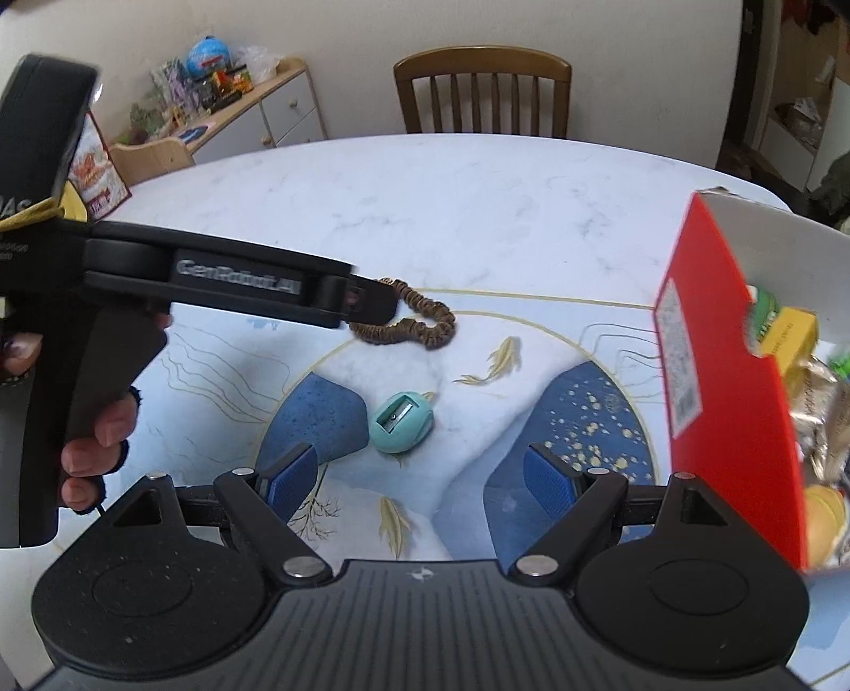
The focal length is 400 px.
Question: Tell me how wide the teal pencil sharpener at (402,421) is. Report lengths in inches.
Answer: 1.6

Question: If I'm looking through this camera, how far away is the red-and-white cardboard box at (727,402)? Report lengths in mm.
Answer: 142

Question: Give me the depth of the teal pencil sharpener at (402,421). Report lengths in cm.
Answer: 21.8

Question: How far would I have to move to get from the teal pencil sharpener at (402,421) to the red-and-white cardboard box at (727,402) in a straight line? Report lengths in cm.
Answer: 16.9

